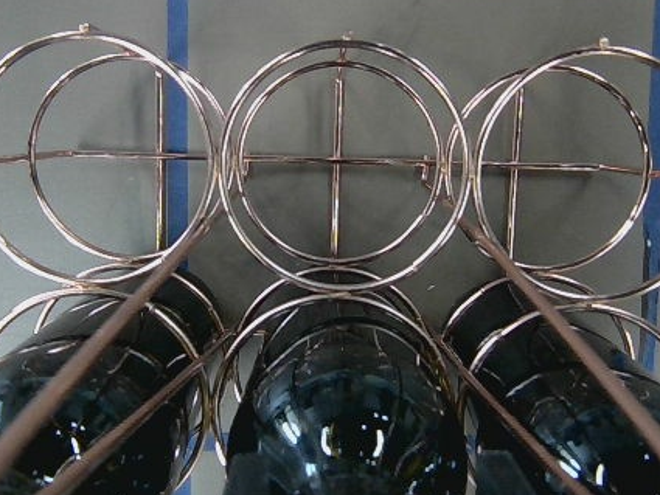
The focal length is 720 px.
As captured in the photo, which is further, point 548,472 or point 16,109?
point 16,109

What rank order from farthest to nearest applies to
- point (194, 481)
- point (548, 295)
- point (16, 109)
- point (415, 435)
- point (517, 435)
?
point (194, 481)
point (16, 109)
point (548, 295)
point (517, 435)
point (415, 435)

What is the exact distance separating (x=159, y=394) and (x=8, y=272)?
6.99 inches

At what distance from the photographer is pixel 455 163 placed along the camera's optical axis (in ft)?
1.16

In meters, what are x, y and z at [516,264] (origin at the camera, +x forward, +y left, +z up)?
(0.346, -0.090, -0.008)

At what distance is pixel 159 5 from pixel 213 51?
0.03m

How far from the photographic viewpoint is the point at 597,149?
0.35 m

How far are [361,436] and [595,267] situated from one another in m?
0.22

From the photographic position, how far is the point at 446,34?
0.35 meters

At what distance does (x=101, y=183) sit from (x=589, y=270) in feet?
0.81

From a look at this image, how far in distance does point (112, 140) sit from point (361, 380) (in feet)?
0.69

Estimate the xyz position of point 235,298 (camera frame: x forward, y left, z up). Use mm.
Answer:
(365, 48, -26)

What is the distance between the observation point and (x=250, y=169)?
35.5 cm

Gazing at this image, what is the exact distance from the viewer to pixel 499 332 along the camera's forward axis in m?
0.28

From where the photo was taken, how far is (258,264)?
362mm

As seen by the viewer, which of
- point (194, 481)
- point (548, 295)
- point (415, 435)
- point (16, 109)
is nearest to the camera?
point (415, 435)

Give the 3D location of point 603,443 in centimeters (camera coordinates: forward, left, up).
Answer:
(20.4, -7.7, -5.5)

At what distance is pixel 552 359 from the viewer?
0.24 m

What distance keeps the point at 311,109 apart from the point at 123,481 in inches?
8.14

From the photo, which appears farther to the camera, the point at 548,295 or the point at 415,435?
the point at 548,295

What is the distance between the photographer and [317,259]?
14.02 inches

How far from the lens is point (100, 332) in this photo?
22.7 cm

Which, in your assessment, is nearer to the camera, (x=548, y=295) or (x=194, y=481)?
(x=548, y=295)
